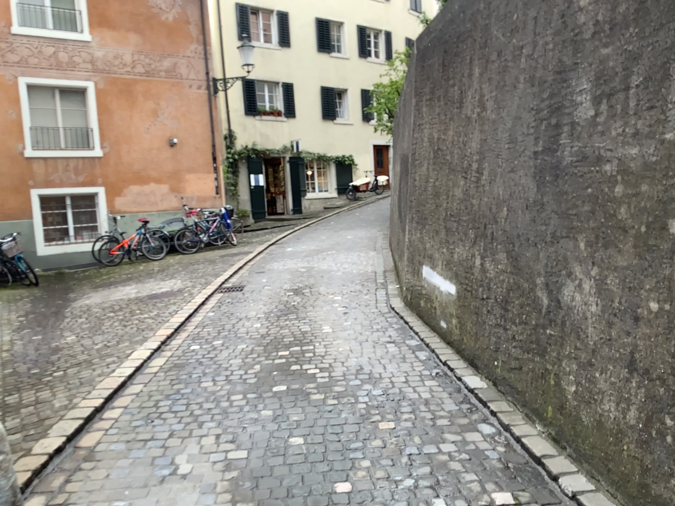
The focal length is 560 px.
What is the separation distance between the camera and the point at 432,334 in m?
4.83

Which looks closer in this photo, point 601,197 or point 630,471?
point 630,471

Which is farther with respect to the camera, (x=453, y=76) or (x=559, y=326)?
(x=453, y=76)

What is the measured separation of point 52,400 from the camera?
376 cm

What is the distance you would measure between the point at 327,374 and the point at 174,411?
1124 millimetres

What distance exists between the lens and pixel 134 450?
3.04m

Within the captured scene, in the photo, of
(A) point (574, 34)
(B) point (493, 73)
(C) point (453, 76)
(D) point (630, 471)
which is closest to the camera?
(D) point (630, 471)

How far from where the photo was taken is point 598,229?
8.26 feet

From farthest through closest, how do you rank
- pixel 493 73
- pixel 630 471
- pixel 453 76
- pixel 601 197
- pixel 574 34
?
pixel 453 76, pixel 493 73, pixel 574 34, pixel 601 197, pixel 630 471

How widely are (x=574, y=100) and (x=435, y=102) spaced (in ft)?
7.60

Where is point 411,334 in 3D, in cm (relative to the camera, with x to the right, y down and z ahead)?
(70, 72, 494)

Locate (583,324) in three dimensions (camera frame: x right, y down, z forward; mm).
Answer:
(1181, 334, 2623)

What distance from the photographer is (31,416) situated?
3.51 m

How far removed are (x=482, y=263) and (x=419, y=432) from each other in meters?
1.27

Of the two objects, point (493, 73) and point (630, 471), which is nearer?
point (630, 471)

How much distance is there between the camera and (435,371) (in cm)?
405

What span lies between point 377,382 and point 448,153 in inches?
76.5

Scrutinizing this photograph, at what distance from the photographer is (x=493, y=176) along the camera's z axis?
3654mm

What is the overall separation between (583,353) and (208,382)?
2.58 meters

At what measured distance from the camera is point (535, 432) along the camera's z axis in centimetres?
296

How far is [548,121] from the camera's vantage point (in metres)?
2.97

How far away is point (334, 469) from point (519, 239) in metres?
1.65

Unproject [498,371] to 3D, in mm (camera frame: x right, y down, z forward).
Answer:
(1056, 751, 3531)
